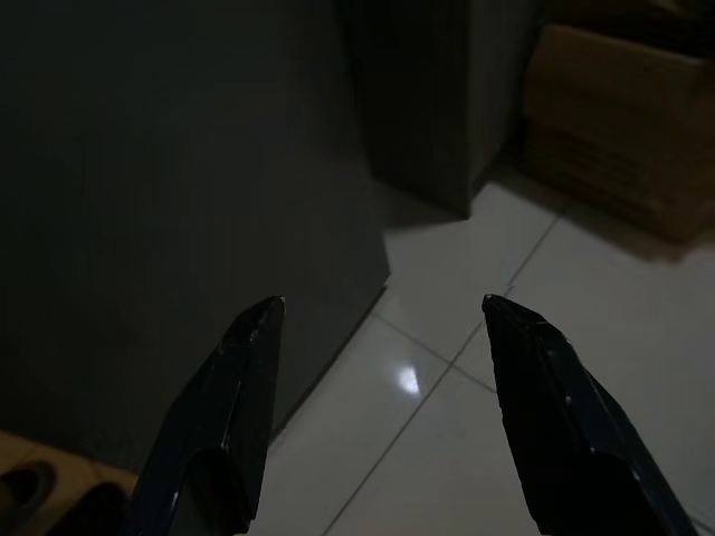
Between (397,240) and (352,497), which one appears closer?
(352,497)

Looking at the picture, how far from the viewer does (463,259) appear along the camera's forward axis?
2.912ft

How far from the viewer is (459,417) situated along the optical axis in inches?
29.06

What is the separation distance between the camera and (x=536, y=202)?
0.927 metres

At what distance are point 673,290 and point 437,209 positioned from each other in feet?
1.497

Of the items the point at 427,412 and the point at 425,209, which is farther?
the point at 425,209

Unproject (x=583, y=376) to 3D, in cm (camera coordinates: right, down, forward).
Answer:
(3.8, 1.9, 7.6)

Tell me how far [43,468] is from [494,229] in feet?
3.217

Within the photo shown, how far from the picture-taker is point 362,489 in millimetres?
705

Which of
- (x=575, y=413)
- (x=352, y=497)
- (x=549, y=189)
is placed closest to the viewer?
(x=575, y=413)

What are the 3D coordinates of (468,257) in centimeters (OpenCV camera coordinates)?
(21.3, -1.2, 88.7)

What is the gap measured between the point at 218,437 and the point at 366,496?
28.11 inches

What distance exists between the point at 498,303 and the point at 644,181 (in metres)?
0.826

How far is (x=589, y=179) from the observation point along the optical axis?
0.852m

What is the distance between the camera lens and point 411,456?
2.359 feet

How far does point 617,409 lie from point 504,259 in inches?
32.76

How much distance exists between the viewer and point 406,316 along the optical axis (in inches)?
33.52

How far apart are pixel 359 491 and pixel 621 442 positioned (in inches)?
28.26

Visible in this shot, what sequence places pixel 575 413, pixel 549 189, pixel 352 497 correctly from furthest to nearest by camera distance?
pixel 549 189 → pixel 352 497 → pixel 575 413

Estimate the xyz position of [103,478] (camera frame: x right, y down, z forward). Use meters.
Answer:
(-0.461, 0.389, 0.818)

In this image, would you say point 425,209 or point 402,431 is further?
point 425,209

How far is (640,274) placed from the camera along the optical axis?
817 mm

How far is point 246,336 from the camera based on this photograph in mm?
89
